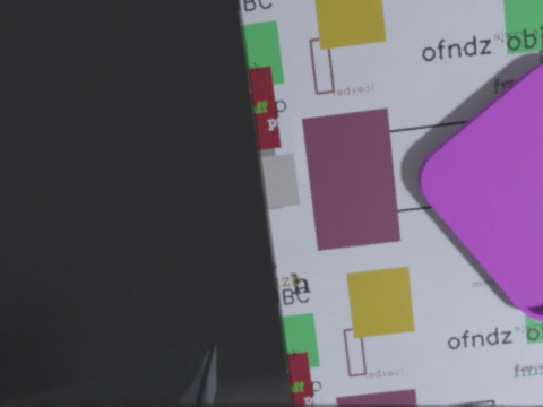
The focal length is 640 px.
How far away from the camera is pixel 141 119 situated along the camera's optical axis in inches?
45.75

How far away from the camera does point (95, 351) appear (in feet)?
4.079

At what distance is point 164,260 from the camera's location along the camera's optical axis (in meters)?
1.206

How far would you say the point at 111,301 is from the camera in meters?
1.224

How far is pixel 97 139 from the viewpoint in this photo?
1172 mm

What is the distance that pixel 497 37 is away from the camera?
0.395 m

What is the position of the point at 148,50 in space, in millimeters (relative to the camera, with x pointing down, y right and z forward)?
(-270, -216, 1140)

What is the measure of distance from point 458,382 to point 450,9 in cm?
24.5

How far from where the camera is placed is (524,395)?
0.434 meters

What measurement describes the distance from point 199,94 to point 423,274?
799 millimetres

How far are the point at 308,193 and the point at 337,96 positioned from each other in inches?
2.56

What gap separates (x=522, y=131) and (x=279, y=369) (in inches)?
36.12

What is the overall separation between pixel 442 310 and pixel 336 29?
196 millimetres

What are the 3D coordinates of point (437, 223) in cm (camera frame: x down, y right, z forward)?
(1.3, 10.8, 41.6)

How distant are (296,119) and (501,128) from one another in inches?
5.08

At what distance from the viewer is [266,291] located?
1.206m

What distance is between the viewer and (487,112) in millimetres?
390

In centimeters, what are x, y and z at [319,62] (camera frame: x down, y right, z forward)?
(-8.8, 3.0, 40.3)
